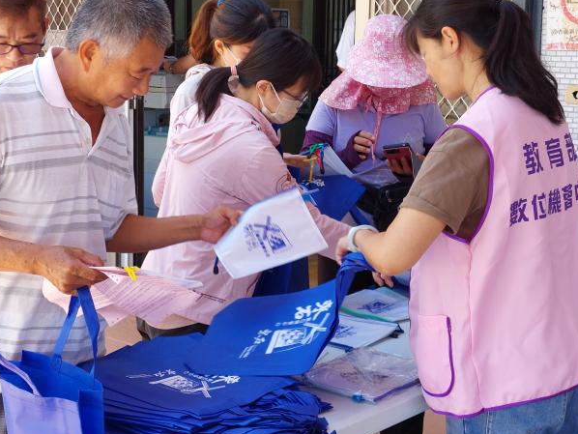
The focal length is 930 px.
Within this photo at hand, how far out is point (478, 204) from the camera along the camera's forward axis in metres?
1.83

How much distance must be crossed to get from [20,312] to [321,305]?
0.64 meters

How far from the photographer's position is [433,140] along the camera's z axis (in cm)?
348

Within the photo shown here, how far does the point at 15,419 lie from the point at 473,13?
3.94 ft

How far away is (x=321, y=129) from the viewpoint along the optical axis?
3.49 meters

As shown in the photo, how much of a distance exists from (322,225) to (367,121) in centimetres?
104

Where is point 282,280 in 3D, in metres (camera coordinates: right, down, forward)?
(-0.02, 0.18, 2.62)

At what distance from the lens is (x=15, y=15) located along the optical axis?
2.61 m

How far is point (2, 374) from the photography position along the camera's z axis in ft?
5.68

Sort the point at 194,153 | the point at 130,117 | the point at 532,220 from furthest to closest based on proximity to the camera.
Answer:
1. the point at 130,117
2. the point at 194,153
3. the point at 532,220

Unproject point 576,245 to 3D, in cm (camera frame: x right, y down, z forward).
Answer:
(61, 6, 197)

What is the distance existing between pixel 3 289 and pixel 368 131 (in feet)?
5.96

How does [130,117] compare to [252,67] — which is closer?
[252,67]

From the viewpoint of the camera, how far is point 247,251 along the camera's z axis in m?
2.09

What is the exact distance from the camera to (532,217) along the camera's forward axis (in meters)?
1.85

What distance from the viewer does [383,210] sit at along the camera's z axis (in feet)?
9.95

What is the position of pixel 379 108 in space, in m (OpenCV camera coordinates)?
(0.33, -0.40, 3.40)

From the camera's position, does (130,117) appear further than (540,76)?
Yes

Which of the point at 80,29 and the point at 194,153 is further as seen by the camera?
the point at 194,153

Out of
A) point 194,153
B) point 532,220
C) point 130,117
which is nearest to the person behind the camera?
point 532,220

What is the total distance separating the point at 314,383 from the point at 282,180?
64 centimetres

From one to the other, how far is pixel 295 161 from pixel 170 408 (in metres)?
1.29

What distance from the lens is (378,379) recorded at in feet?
6.85
